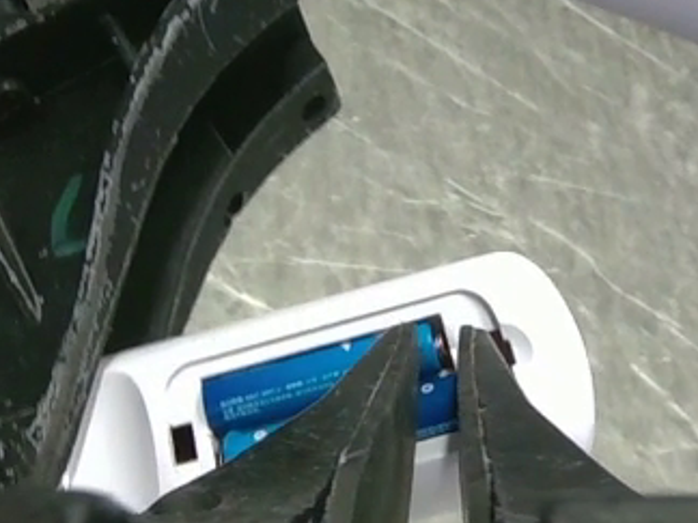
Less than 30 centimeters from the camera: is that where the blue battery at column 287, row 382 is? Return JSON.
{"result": true}
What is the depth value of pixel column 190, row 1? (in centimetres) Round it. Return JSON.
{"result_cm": 16}
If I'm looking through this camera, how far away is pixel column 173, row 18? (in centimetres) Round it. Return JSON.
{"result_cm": 16}
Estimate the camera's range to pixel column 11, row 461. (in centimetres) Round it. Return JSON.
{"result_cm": 15}
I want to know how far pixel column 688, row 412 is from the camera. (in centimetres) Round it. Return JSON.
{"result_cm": 45}
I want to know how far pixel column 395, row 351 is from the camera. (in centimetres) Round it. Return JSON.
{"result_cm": 14}
